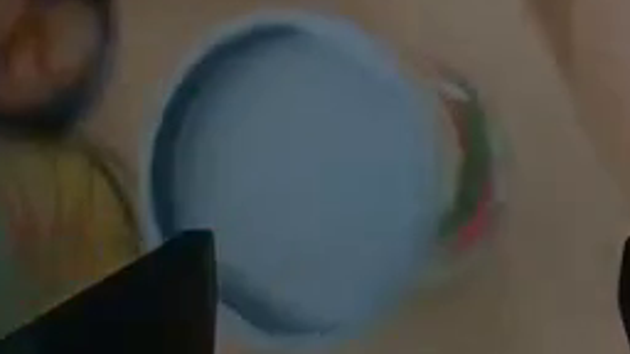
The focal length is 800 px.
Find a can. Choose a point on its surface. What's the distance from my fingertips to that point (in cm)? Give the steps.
Where the fingertips would meet: at (438, 279), depth ≈ 11.0 cm
Can: at (318, 146), depth ≈ 15.2 cm
Forward = object depth - fingertip depth = 15.2 - 11.0 = 4.2 cm
Right of the fingertips ≈ -1.9 cm
Down from the fingertips ≈ -1.8 cm
Straight-line distance = √(forward² + right² + down²) = √(4.2² + (-1.9)² + (-1.8)²) = 4.9 cm
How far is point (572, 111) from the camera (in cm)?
18.7
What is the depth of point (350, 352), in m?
0.203
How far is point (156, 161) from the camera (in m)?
0.164
